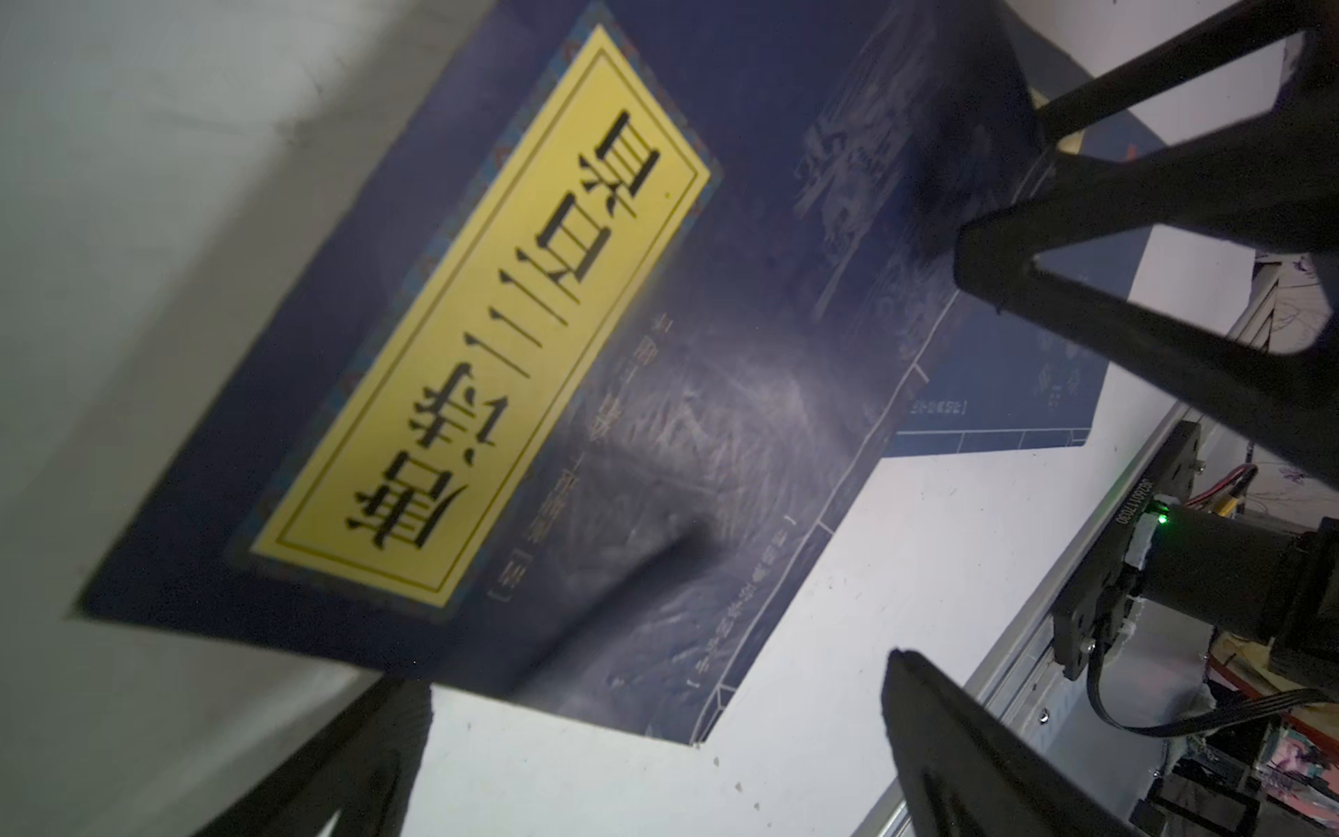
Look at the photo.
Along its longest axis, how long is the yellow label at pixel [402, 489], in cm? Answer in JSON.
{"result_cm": 8.9}
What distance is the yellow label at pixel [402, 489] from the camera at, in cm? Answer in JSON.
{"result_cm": 7.6}
